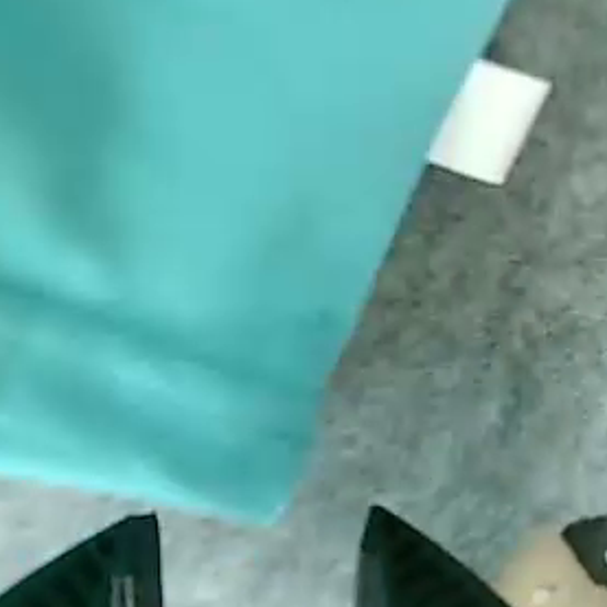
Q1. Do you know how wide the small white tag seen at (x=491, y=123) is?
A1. 0.011m

